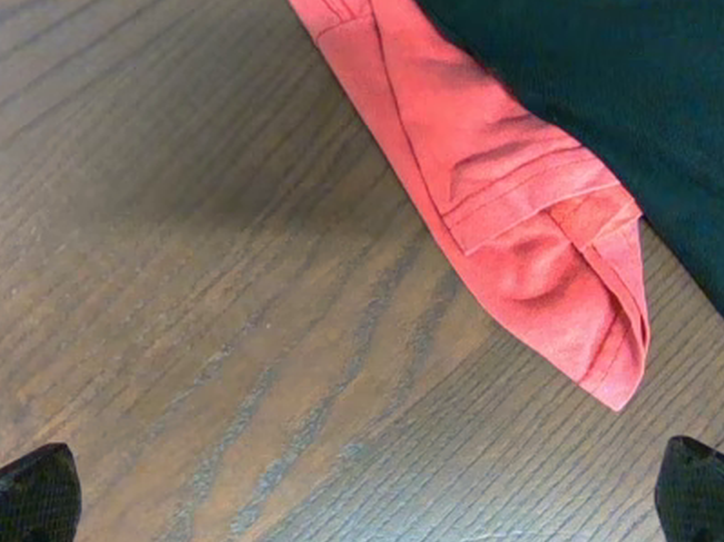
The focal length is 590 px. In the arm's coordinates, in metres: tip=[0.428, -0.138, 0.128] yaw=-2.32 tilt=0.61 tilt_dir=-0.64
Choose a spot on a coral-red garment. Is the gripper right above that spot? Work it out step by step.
Coral-red garment: pixel (527, 211)
Spot straight below the gripper: (389, 425)
Error right in the picture: about 0.050 m
Error up in the picture: about 0.078 m
Picture right, in the arm's axes = (cos(yaw), sin(yaw)) = (cos(-2.32), sin(-2.32)) = (-0.681, -0.732)
Picture up, in the arm's axes = (-sin(yaw), cos(yaw)) = (0.732, -0.681)
Move = error right * picture right + error up * picture up = 0.050 * (-0.681, -0.732) + 0.078 * (0.732, -0.681) = (0.023, -0.090) m
New position = tip + move = (0.428, -0.138) + (0.023, -0.090) = (0.451, -0.228) m
Distance to move = sqrt(0.023^2 + (-0.090)^2) = 0.093 m
Lined up (within 0.02 m)? 0.093 >= 0.02, so no
